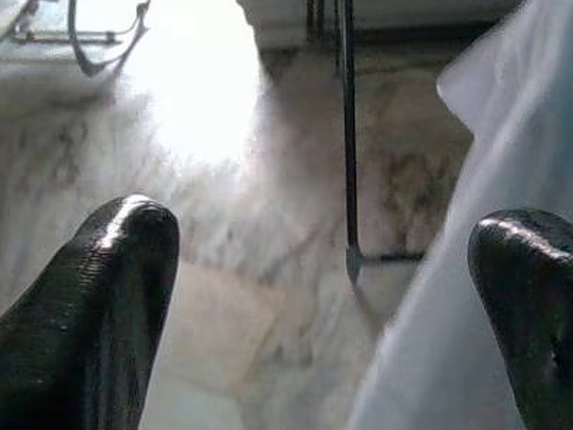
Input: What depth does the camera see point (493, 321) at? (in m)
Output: 0.096
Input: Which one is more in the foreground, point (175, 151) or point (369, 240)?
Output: point (369, 240)
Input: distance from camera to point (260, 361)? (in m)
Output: 0.889
